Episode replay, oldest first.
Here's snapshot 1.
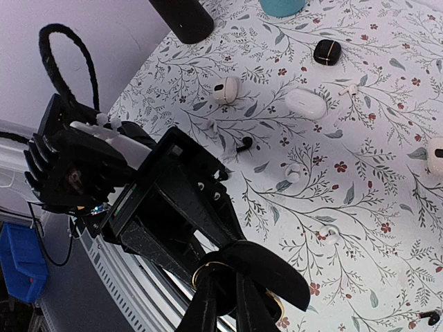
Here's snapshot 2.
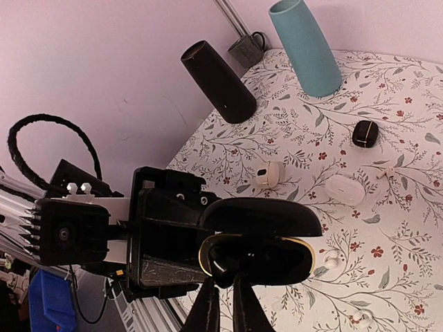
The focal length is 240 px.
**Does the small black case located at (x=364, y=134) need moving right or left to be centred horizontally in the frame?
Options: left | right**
left

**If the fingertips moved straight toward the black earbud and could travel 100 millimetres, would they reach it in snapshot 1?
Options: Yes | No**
No

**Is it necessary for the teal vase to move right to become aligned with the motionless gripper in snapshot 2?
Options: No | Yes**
No

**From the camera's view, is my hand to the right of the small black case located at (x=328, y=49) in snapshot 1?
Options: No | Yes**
No

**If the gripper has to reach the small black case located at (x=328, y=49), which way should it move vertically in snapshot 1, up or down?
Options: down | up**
up

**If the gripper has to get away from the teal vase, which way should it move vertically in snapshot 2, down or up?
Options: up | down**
down

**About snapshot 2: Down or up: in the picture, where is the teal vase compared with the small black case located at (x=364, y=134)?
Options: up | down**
up

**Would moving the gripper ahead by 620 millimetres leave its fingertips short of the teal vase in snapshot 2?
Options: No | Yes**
No

